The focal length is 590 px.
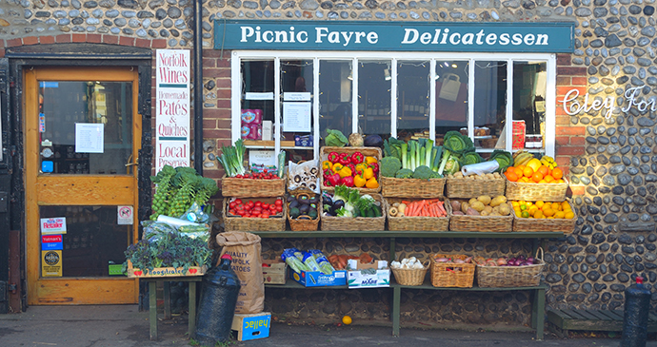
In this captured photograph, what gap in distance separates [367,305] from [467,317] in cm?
120

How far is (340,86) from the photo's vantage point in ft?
23.3

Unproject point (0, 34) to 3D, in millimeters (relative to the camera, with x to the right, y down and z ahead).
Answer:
(-3792, -1607, 6828)

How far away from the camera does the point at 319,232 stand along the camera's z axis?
6438 millimetres

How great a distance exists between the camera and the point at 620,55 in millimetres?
7039

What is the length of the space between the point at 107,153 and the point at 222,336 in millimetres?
2828

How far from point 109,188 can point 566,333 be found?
220 inches

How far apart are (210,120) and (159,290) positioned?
216 centimetres

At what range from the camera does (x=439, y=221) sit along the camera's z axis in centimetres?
645

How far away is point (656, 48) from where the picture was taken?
7.06 m

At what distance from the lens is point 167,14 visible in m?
6.92

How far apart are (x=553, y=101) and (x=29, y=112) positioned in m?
6.28

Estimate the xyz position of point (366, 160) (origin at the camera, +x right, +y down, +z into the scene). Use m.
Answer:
(0.44, -0.16, 6.93)

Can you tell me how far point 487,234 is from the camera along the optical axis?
647cm

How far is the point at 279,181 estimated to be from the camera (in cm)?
659

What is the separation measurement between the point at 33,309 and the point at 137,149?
7.42ft

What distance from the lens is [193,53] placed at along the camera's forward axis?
22.7 feet

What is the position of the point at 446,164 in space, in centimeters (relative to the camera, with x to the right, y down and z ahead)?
(136, -10, 685)
